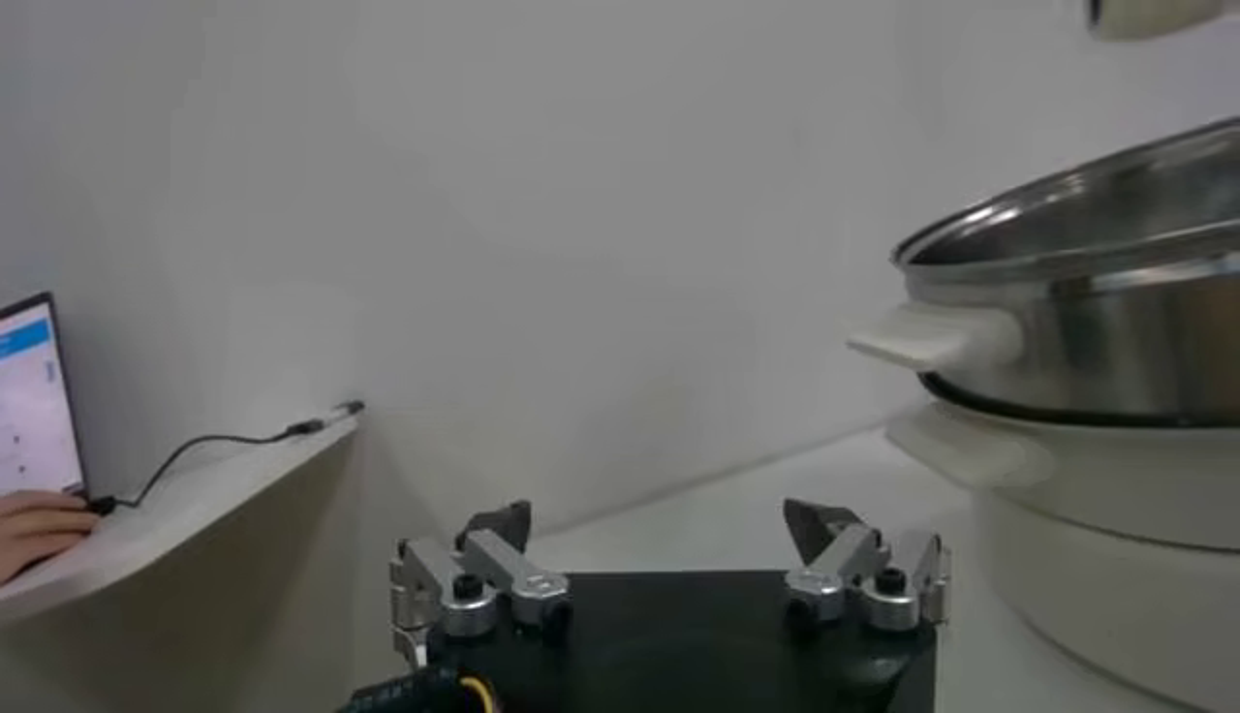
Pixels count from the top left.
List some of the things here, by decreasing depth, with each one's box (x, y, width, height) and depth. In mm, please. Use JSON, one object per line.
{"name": "laptop", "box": [0, 293, 87, 205], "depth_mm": 682}
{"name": "white electric pot", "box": [975, 494, 265, 217], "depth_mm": 263}
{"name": "white electric pot", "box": [887, 401, 353, 149], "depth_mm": 241}

